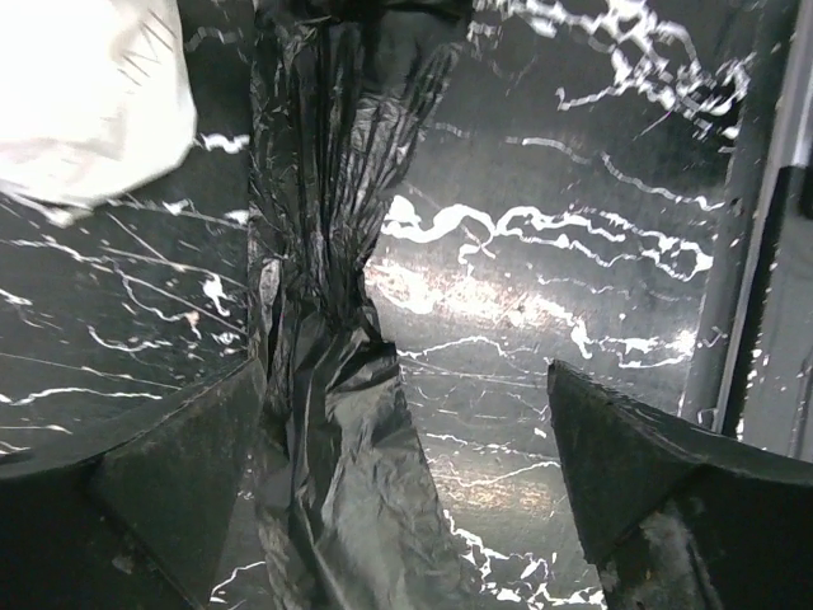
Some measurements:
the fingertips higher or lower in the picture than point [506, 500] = higher
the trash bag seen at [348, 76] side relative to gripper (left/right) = left
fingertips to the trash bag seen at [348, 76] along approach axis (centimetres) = 19
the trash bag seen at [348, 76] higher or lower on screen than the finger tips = higher
